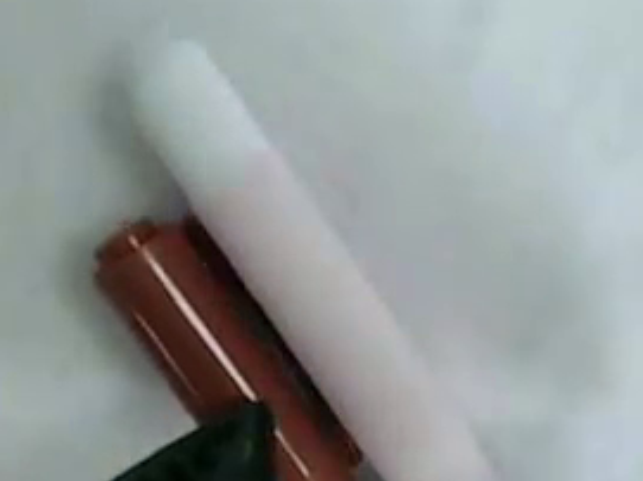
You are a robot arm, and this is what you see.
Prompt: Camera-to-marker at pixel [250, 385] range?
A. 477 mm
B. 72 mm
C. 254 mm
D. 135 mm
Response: D. 135 mm

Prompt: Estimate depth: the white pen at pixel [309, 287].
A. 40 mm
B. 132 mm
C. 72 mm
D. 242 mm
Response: B. 132 mm

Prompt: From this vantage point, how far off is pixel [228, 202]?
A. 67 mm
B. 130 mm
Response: B. 130 mm

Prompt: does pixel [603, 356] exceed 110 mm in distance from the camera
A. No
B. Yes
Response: B. Yes

